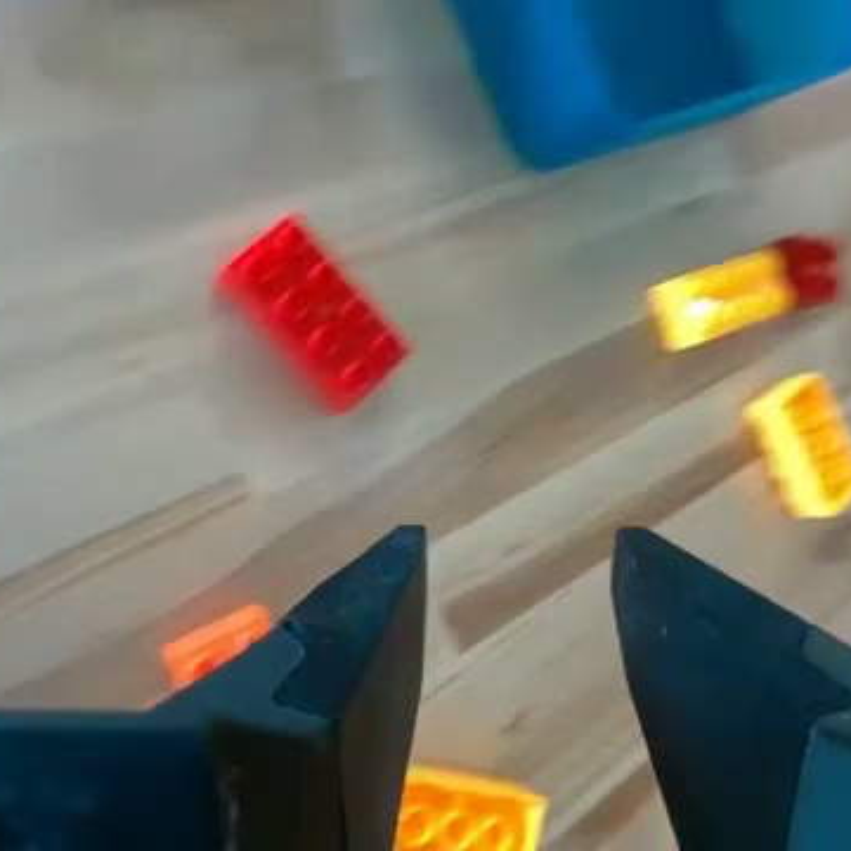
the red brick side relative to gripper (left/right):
left
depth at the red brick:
26 cm
